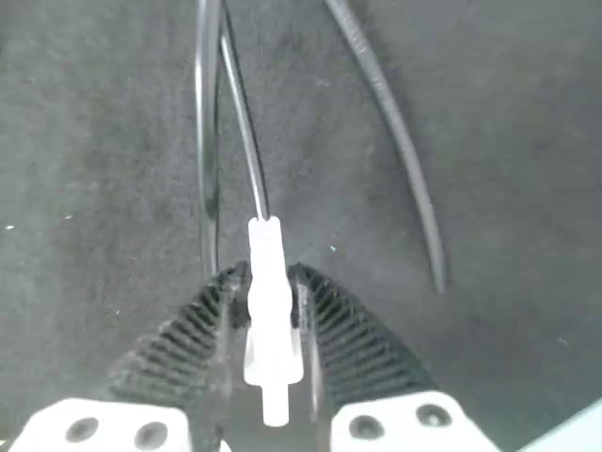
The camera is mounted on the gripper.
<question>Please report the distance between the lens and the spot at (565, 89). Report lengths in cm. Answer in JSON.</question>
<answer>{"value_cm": 15.2}</answer>
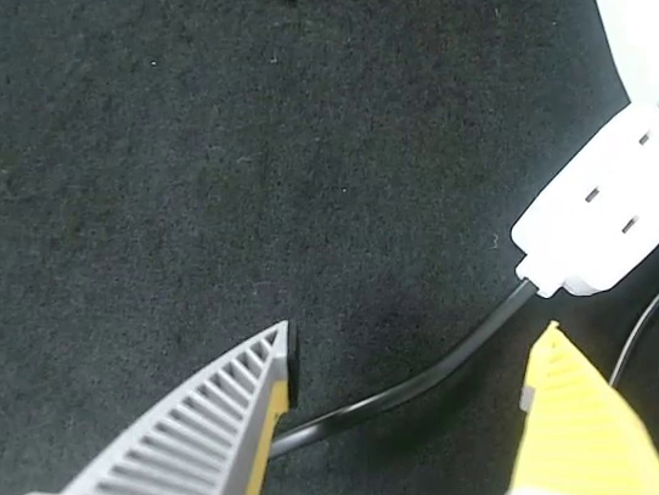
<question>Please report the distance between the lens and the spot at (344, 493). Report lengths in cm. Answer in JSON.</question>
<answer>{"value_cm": 15.3}</answer>
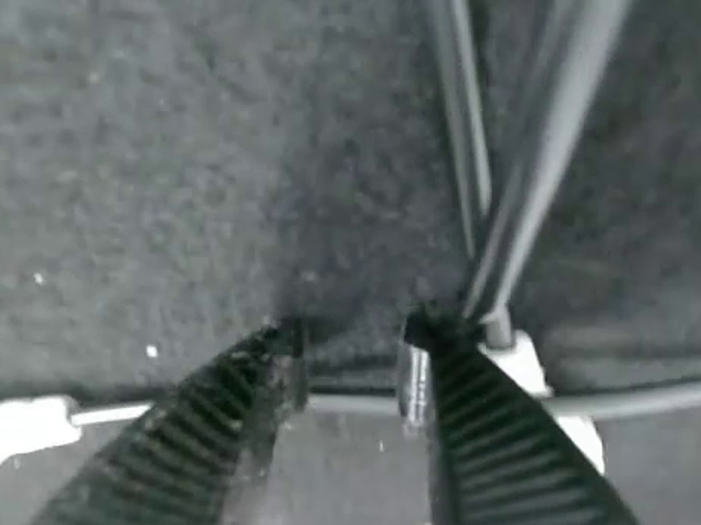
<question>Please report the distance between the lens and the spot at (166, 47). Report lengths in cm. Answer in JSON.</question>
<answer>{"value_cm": 8.0}</answer>
